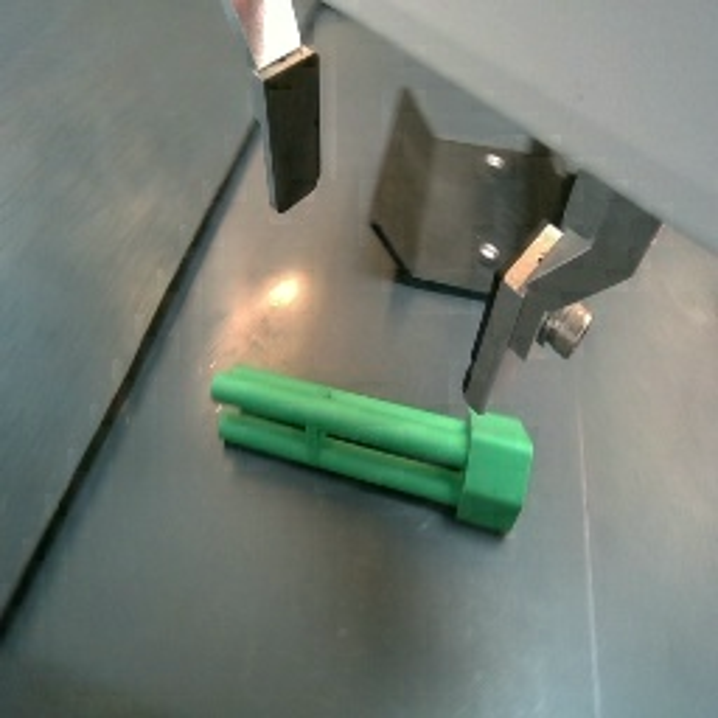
Tell which is farther away: the floor at [281, 290] or point [396, 29].
Answer:
The floor at [281, 290].
How far does the camera sit from point [293, 495]?
Answer:
8.7 in.
Check whether point [21, 604] lies at a greater depth than point [481, 360].
Answer:
Yes.
Let me know whether point [340, 584] is farther from the camera than 4 in.
Answer:
Yes.
From the camera, how far is point [169, 624]?
Answer:
7.6 in.
What depth does the camera see point [150, 113] at?
Answer:
11.5 in.
